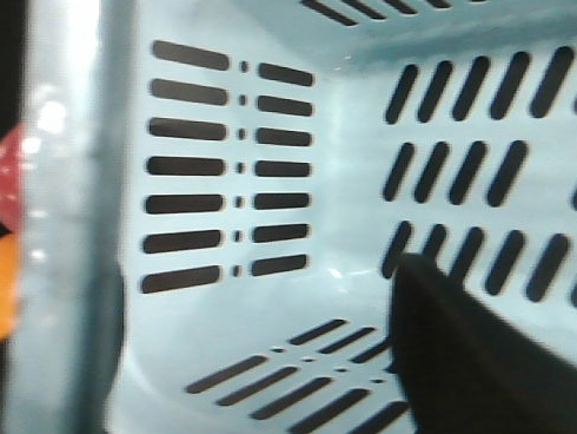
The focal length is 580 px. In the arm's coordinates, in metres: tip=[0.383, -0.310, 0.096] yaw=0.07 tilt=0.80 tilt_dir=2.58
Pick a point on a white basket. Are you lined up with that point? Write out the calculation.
White basket: pixel (413, 71)
Spot straight below the gripper: (261, 293)
Error right in the image ≈ -0.045 m, ignoring height (the point only appears right of the landing spot because of the viewpoint)
Error up in the image ≈ 0.079 m
Image right, in the arm's axes = (cos(yaw), sin(yaw)) = (cos(0.07), sin(0.07)) = (0.998, 0.070)
Image up, in the arm's axes = (-sin(yaw), cos(yaw)) = (-0.070, 0.998)
Move = error right × image right + error up × image up = -0.045 × (0.998, 0.070) + 0.079 × (-0.070, 0.998) = (-0.050, 0.076) m
Target = tip + move = (0.383, -0.310) + (-0.050, 0.076) = (0.333, -0.234) m
Distance to move = √((-0.050)² + 0.076²) = 0.091 m
Lined up (within 0.02 m)? 0.091 ≥ 0.02, so no
